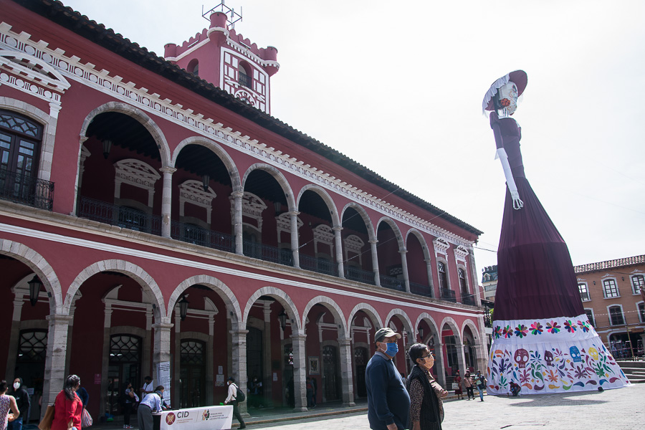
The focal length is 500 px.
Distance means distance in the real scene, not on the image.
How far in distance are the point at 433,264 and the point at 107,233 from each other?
16602mm

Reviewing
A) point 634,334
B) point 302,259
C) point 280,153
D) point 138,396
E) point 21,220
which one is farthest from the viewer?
point 634,334

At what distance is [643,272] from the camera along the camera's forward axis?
39562 millimetres

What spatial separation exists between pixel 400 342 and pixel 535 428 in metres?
16.7

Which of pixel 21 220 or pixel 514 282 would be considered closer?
pixel 21 220

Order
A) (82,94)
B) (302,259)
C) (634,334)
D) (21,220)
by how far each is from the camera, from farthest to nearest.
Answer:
(634,334), (302,259), (82,94), (21,220)

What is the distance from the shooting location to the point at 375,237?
19.6 metres

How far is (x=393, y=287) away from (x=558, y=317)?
761cm

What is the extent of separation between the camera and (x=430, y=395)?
4207mm

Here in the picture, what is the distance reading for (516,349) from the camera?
15430 mm

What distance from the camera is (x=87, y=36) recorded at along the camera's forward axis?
11.1 metres

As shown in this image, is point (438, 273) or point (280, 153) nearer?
point (280, 153)

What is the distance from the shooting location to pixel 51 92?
10.4m

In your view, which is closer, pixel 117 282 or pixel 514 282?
pixel 117 282

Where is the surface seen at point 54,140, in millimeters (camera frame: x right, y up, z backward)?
(-5502, 1540, -10273)

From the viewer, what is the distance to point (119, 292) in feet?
44.4

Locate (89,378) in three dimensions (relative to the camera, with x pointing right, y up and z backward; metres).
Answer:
(-5.80, -4.09, -12.47)

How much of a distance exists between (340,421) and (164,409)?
408 cm

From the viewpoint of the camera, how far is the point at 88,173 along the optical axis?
1359 centimetres

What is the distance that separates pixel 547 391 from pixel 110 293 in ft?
41.4

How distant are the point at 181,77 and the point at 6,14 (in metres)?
3.93

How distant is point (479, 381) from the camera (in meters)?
15.8

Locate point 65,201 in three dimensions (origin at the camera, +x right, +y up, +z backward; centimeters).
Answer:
(-524, 27, -1020)
